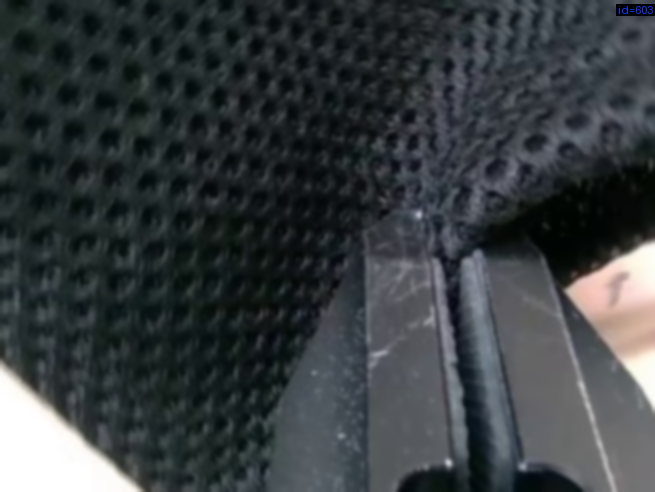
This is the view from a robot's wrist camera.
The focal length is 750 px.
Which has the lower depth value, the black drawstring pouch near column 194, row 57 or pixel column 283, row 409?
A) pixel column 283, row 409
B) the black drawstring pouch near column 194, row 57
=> A) pixel column 283, row 409
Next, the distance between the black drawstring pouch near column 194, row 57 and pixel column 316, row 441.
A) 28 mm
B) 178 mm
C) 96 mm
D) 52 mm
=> D) 52 mm
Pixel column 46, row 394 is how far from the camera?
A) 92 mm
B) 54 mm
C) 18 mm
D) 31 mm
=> A) 92 mm
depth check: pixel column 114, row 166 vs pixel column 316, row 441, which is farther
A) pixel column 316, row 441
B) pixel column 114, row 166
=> B) pixel column 114, row 166
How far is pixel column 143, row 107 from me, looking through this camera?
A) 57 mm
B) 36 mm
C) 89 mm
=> C) 89 mm
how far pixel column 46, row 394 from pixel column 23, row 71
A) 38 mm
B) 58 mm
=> A) 38 mm
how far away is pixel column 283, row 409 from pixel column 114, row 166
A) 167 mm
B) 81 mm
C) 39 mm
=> C) 39 mm
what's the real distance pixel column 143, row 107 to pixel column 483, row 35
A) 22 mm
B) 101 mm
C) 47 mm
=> C) 47 mm
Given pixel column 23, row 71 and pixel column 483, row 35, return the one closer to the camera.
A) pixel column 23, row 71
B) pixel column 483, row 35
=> A) pixel column 23, row 71
